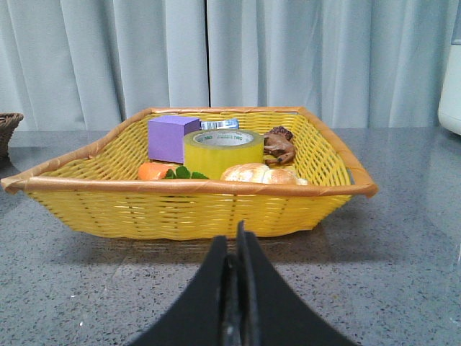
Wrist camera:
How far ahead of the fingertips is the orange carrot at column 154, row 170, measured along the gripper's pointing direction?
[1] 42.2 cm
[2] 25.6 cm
[2]

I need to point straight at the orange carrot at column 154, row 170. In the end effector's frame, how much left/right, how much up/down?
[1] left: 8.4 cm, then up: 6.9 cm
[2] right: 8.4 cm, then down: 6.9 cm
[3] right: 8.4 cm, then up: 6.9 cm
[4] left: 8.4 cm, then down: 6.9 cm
[4]

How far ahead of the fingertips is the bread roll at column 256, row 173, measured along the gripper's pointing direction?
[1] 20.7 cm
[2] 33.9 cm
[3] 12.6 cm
[1]

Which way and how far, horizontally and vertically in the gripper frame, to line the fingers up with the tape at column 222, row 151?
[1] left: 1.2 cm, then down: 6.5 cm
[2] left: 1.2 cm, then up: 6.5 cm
[1]

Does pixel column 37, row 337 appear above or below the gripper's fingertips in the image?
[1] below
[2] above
[1]

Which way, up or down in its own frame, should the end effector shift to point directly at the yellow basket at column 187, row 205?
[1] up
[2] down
[2]

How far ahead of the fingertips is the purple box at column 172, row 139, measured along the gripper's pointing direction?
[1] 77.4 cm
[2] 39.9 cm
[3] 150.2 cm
[2]

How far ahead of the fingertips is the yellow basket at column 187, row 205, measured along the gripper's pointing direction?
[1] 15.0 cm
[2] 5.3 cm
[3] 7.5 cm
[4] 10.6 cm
[1]

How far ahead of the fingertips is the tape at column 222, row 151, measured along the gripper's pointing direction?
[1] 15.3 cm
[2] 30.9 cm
[2]

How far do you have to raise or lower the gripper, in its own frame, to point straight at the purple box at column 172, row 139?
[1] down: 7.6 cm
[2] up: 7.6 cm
[1]

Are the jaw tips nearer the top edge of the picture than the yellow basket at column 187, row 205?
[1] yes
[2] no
[2]

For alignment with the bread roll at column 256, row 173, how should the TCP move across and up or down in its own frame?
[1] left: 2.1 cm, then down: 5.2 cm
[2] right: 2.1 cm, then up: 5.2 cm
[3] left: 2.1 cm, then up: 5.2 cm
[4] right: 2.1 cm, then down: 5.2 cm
[4]

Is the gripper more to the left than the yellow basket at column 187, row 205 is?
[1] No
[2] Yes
[1]

